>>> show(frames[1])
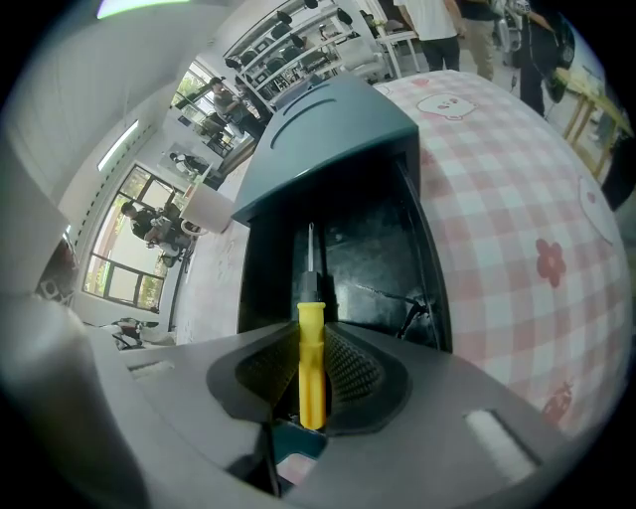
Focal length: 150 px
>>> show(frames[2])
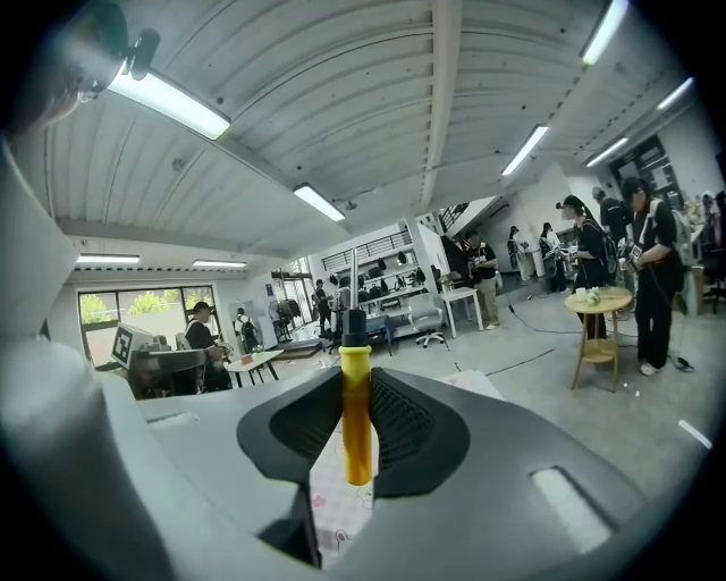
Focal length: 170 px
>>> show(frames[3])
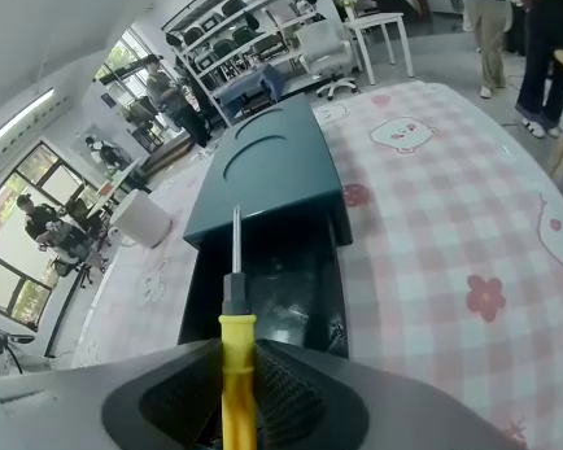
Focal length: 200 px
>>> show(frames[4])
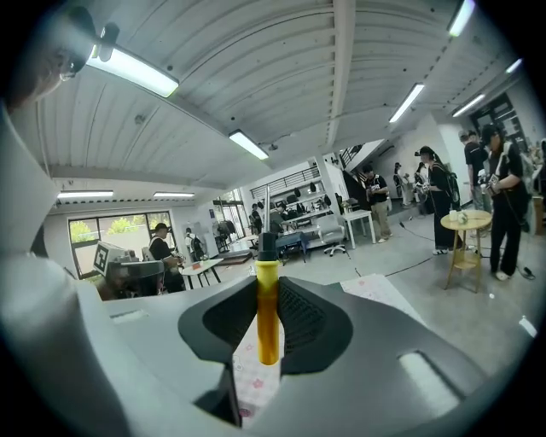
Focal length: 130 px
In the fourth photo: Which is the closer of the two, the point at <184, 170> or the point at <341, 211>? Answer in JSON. {"value": "point at <184, 170>"}
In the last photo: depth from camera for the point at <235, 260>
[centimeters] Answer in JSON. {"value_cm": 437.6}
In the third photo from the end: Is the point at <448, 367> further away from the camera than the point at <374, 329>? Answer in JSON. {"value": false}
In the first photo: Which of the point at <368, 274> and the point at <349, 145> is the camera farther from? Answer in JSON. {"value": "point at <368, 274>"}
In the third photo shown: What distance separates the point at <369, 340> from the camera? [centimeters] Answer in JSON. {"value_cm": 12.6}
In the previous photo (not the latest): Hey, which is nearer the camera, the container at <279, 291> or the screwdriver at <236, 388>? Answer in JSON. {"value": "screwdriver"}
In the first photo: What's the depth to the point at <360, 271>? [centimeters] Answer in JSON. {"value_cm": 10.4}
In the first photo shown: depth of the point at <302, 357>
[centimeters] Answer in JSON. {"value_cm": 9.5}
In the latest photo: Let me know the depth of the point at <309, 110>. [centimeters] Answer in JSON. {"value_cm": 187.0}
